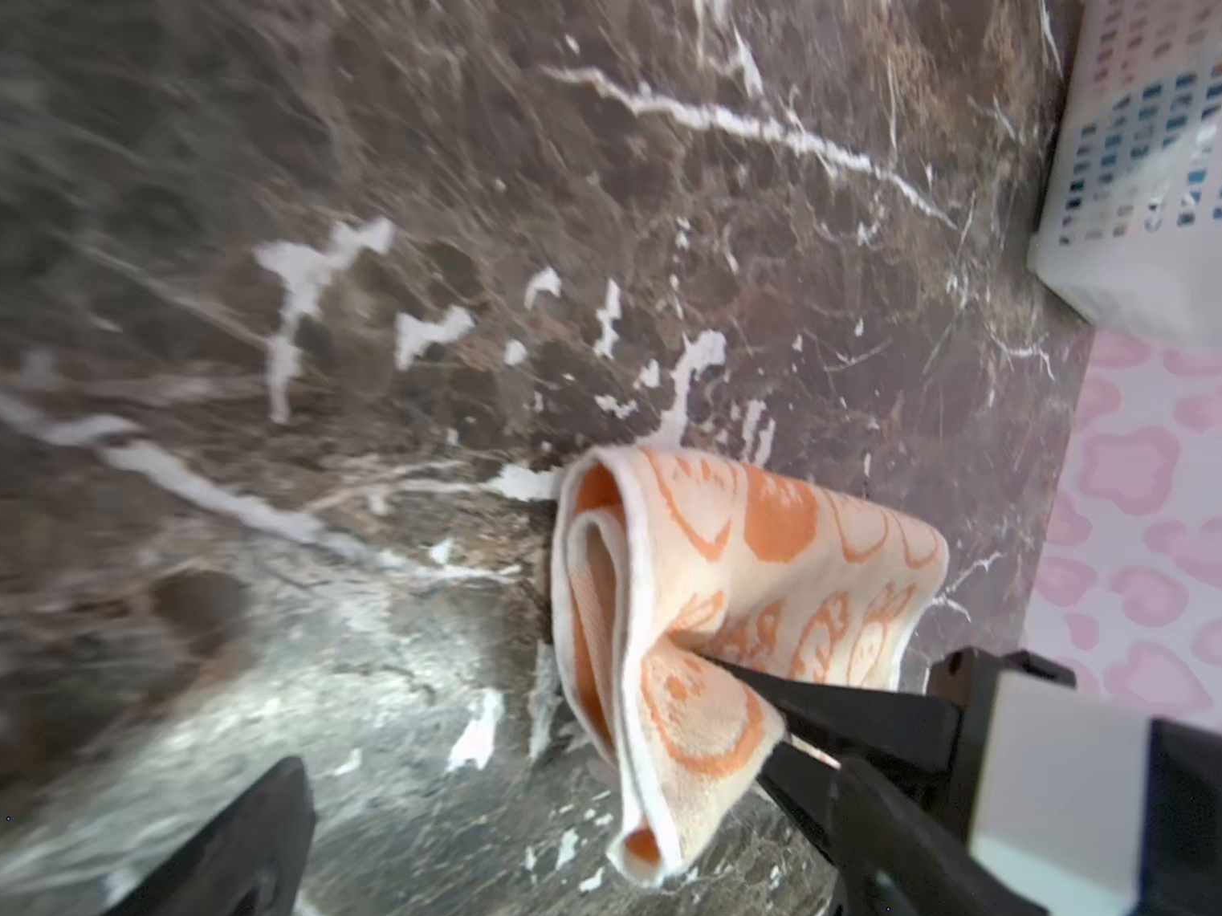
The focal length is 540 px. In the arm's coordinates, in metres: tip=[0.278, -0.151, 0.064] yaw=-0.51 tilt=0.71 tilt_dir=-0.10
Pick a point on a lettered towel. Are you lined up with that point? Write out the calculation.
Lettered towel: pixel (710, 556)
Where the gripper would land, going straight down: (418, 654)
Error right in the image ~ 0.087 m
Error up in the image ~ 0.013 m
Image right, in the arm's axes = (cos(yaw), sin(yaw)) = (cos(-0.51), sin(-0.51)) = (0.873, -0.488)
Image up, in the arm's axes = (-sin(yaw), cos(yaw)) = (0.488, 0.873)
Move = error right * image right + error up * image up = 0.087 * (0.873, -0.488) + 0.013 * (0.488, 0.873) = (0.082, -0.031) m
Goal = tip + move = (0.278, -0.151) + (0.082, -0.031) = (0.360, -0.182) m
Distance to move = sqrt(0.082**2 + (-0.031)**2) = 0.088 m
Lined up (within 0.02 m)? 0.088 >= 0.02, so no
